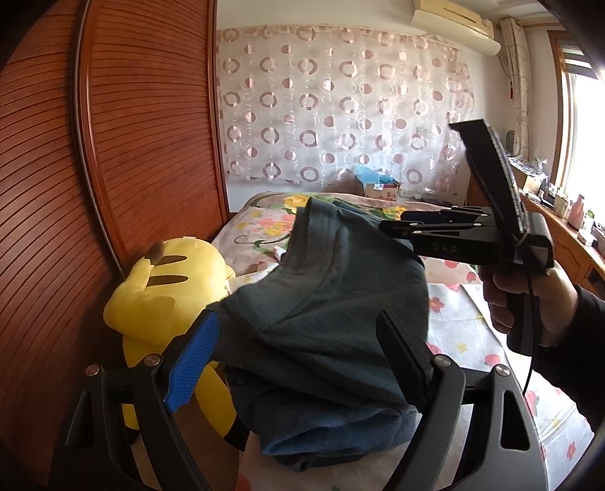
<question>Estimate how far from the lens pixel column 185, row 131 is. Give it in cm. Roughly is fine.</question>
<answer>Roughly 67 cm.</answer>
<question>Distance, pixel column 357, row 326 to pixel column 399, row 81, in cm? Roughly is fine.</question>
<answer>Close to 197 cm.</answer>
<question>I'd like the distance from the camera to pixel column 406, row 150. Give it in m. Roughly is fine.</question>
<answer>About 1.64 m.</answer>
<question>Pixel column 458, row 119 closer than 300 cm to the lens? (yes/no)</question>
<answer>yes</answer>
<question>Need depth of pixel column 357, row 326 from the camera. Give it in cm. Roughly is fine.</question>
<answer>13 cm from the camera.</answer>
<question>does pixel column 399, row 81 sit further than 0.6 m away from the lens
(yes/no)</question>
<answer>yes</answer>
